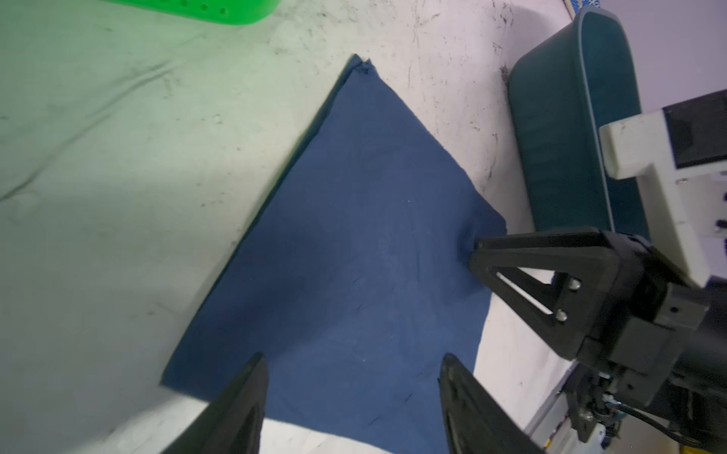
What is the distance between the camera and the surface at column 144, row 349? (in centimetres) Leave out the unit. 10.9
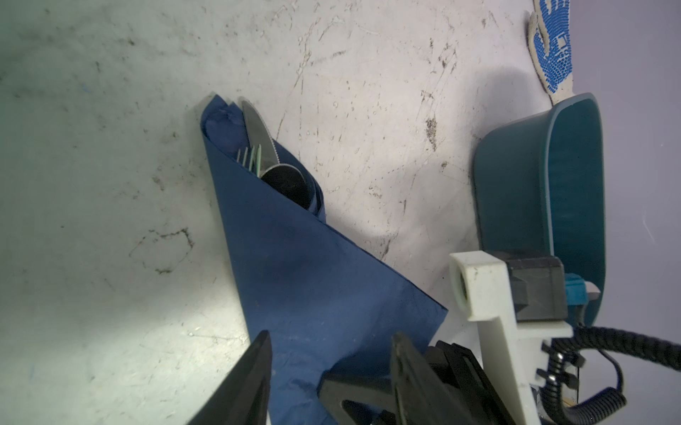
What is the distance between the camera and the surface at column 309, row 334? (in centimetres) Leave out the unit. 14.1
